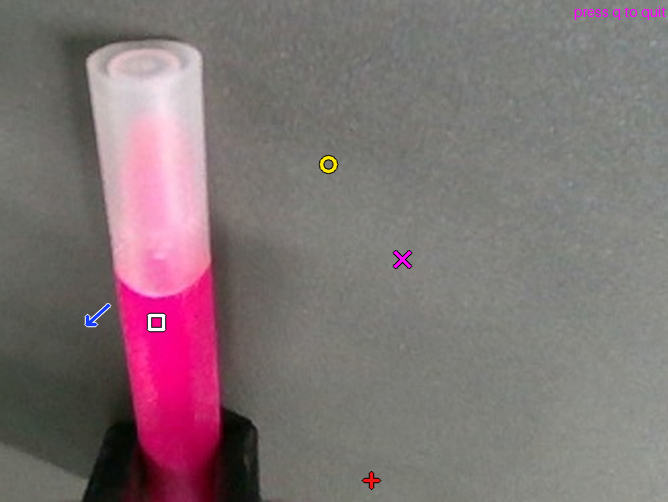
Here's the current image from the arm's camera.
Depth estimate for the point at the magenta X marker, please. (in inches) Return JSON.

{"answer_in": 5.4}

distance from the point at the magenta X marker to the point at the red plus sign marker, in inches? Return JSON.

{"answer_in": 2.3}

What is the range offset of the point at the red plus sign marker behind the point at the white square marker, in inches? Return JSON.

{"answer_in": 1.8}

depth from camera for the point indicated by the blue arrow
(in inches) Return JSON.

{"answer_in": 5.4}

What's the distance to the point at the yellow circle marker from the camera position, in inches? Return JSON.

{"answer_in": 4.9}

